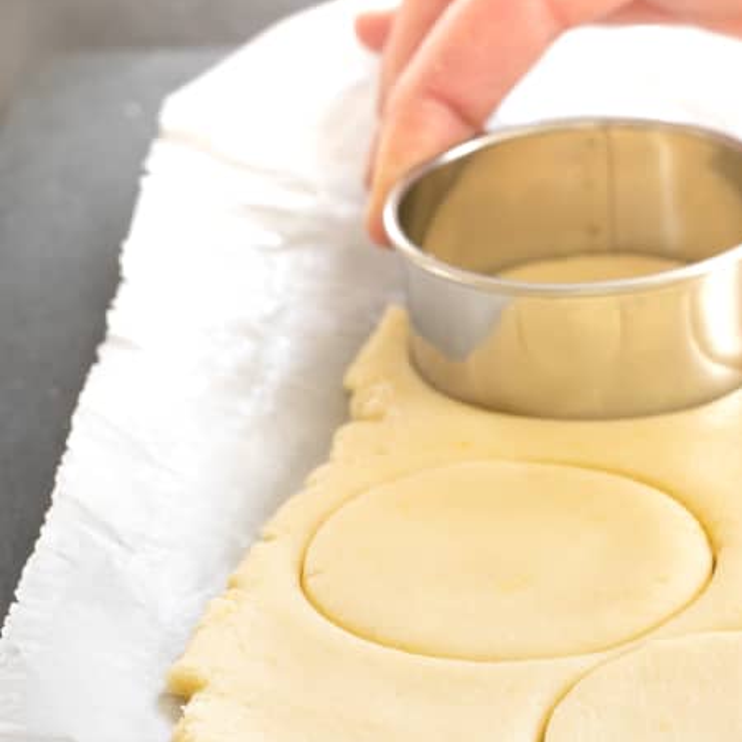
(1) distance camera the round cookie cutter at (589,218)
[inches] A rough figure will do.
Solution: About 27in from the camera.
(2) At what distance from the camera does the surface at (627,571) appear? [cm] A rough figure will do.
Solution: The surface at (627,571) sits about 58cm away.
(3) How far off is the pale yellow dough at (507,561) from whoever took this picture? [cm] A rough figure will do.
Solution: Around 59cm.
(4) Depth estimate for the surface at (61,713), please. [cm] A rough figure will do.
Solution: 56cm from the camera.
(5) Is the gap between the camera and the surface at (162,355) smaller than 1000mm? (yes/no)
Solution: yes
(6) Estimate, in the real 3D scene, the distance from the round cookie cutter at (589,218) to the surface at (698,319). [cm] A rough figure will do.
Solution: 7cm
